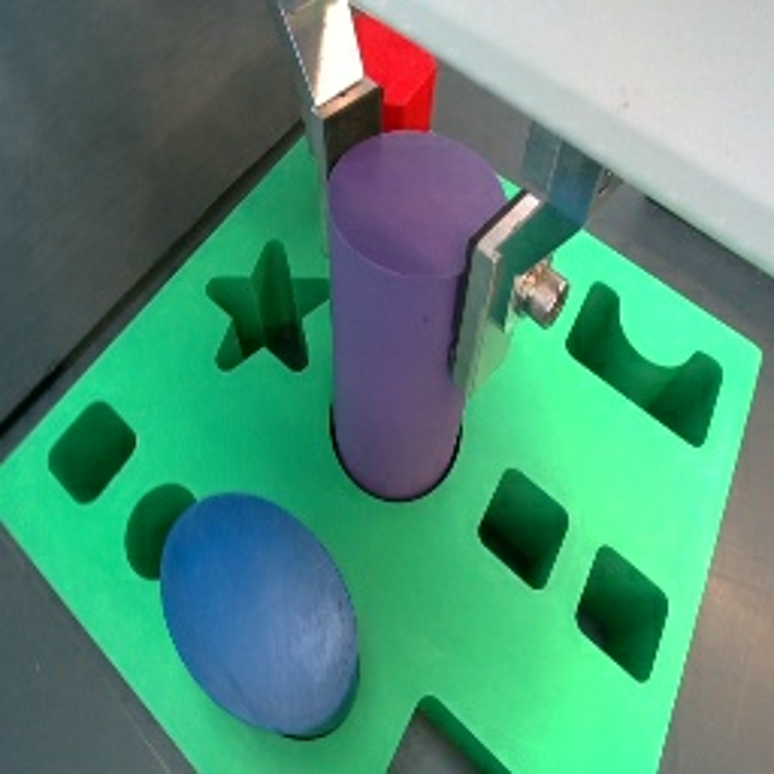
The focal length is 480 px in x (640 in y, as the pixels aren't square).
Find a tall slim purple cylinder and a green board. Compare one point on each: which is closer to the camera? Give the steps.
Tall slim purple cylinder: at (403, 207), depth ~ 12.9 cm
Green board: at (539, 606), depth ~ 16.1 cm
Comparison: 12.9 < 16.1
Closer: tall slim purple cylinder
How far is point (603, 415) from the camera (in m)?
0.19
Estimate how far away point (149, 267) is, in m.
0.27
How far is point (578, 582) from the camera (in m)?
0.17
